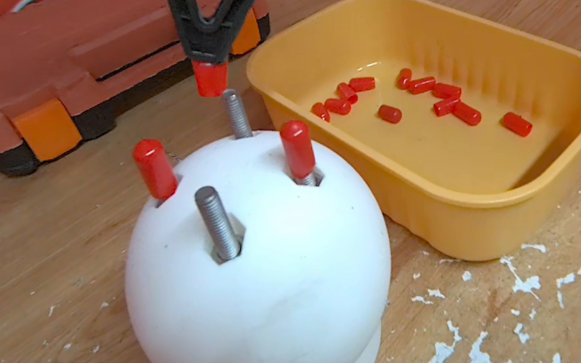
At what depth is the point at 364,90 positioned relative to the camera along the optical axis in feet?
1.384

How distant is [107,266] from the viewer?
348 millimetres

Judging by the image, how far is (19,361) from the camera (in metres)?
0.311

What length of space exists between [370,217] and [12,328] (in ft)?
0.786

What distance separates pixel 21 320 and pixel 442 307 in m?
0.252

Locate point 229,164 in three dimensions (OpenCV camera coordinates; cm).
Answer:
(-2.2, -0.7, 20.5)

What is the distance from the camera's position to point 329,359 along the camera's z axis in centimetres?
19.9

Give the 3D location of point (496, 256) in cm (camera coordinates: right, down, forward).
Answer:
(12.4, 4.2, 27.1)

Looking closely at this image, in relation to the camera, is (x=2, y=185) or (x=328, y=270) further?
(x=2, y=185)

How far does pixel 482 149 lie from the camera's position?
343 millimetres

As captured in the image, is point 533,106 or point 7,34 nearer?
point 533,106

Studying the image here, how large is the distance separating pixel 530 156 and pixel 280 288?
0.773 feet

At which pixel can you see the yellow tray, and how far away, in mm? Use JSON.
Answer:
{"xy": [471, 221], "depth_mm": 245}

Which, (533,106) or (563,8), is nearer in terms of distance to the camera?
(533,106)

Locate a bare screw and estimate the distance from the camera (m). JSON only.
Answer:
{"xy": [236, 111], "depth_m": 0.216}

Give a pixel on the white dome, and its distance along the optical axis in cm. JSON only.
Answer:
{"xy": [254, 287], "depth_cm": 18.3}

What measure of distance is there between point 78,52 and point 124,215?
0.155 m

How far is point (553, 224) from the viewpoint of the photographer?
0.938ft

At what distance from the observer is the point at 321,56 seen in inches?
16.46

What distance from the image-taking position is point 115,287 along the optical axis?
0.334 meters
